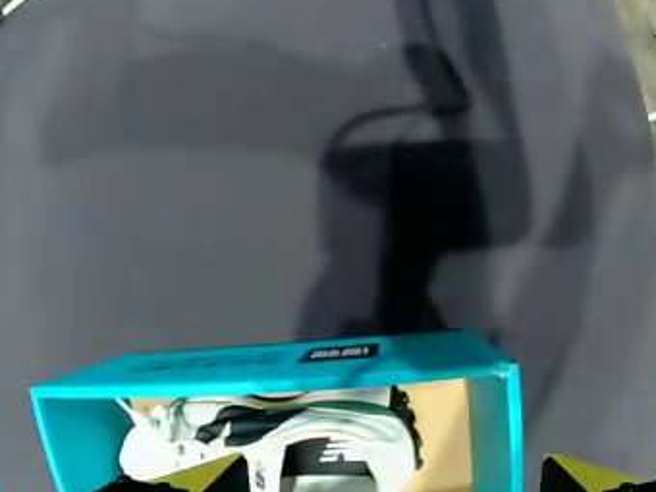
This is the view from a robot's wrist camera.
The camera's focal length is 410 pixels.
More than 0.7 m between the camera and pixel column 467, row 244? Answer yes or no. no
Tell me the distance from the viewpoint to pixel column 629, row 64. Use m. 0.339 m
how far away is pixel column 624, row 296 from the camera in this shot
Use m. 0.323 m
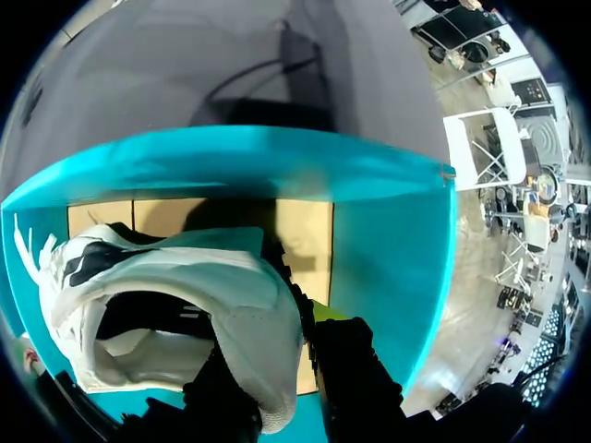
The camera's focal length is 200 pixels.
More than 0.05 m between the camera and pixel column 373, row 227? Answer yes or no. yes
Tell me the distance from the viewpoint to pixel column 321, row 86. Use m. 0.188 m
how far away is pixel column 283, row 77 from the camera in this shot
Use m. 0.178 m
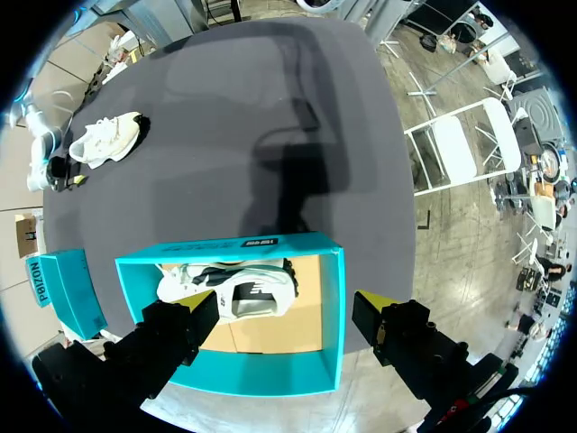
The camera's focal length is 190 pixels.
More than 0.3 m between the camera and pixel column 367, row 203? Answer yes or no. yes
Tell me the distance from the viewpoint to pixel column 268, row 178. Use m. 0.360 m
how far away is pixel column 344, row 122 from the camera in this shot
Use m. 0.355 m
